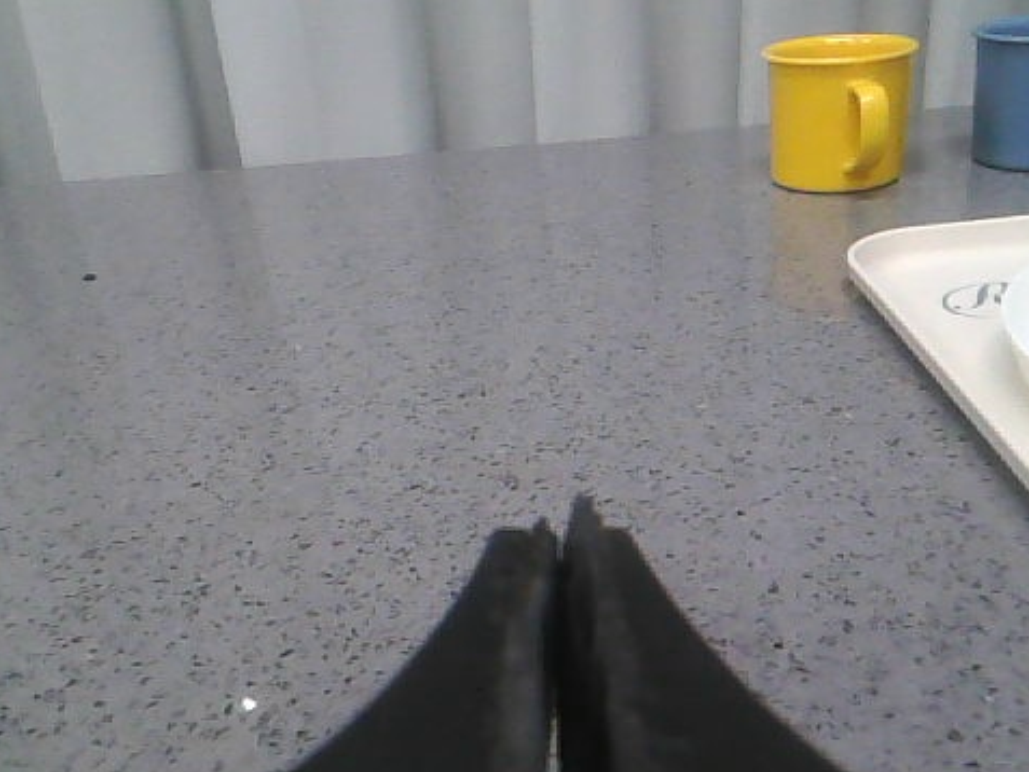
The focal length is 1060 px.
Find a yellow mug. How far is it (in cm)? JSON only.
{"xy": [838, 87], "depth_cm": 52.4}
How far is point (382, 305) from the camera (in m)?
0.455
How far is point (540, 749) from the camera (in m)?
0.077
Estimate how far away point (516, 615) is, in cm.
9.7
